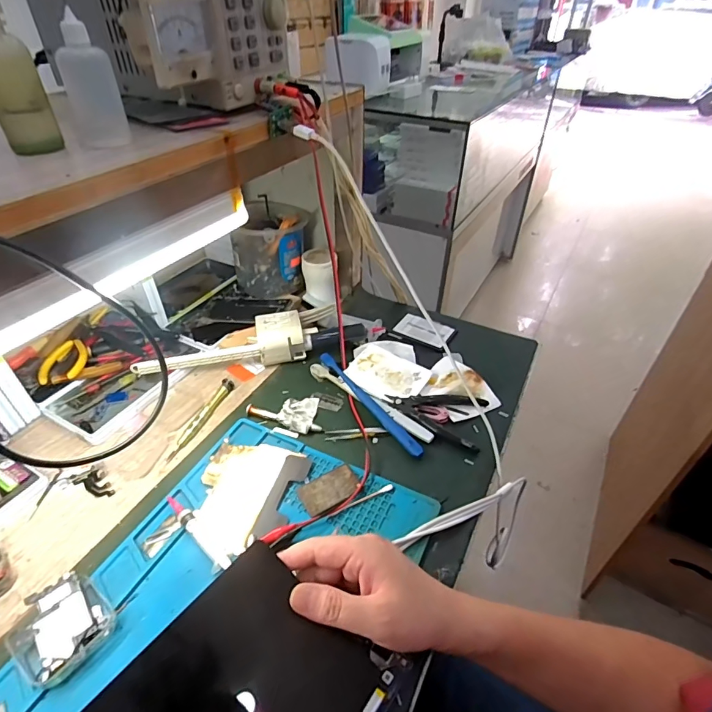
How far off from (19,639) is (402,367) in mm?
452

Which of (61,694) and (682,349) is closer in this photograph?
(61,694)

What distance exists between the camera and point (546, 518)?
1321 millimetres

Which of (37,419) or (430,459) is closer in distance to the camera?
(430,459)

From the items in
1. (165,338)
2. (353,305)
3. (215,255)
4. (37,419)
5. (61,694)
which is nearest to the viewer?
(61,694)

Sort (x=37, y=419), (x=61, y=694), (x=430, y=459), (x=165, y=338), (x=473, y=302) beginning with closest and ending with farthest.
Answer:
1. (x=61, y=694)
2. (x=430, y=459)
3. (x=37, y=419)
4. (x=165, y=338)
5. (x=473, y=302)

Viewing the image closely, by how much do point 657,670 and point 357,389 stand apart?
0.366 m

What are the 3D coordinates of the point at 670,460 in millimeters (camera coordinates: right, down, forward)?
(640, 213, 892)

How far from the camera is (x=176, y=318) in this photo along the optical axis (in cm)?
67.9

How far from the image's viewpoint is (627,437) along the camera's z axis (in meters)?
1.254

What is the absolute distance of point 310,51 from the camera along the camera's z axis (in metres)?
2.084

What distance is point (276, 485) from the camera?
0.449 metres

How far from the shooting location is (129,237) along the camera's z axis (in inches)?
12.91

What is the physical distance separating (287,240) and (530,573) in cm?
114.7

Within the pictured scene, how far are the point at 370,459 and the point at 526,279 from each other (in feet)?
8.123

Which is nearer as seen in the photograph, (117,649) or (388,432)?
(117,649)

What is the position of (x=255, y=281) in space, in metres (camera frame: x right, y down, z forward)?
(-0.158, -0.118, 0.687)

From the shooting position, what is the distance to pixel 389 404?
0.527m

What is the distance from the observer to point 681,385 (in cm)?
99.8

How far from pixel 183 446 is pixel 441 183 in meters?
1.047

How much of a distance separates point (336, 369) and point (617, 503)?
3.185ft

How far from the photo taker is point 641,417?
1.218 metres

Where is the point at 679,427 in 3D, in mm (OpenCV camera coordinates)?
(663, 146, 897)
